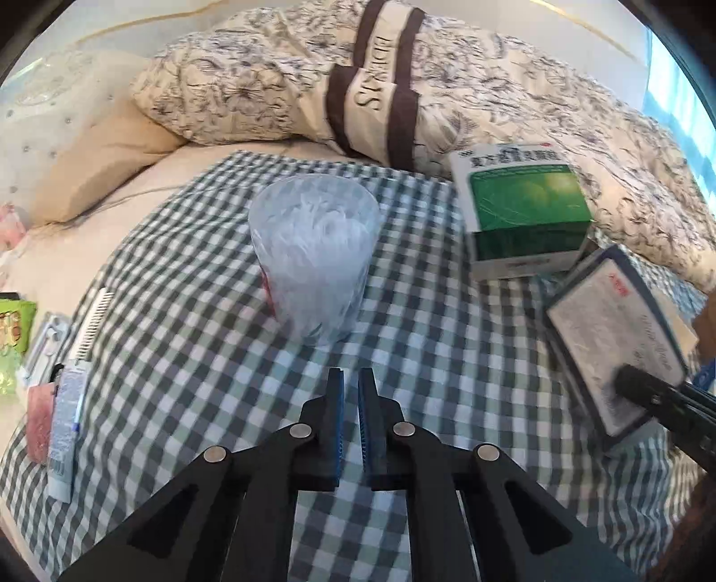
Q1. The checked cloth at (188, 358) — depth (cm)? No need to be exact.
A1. 16 cm

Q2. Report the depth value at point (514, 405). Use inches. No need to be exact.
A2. 5 in

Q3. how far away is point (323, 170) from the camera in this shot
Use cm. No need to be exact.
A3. 31 cm

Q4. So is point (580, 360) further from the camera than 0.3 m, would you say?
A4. No

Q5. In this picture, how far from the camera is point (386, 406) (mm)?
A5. 94 mm

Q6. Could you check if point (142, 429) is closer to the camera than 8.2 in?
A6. Yes

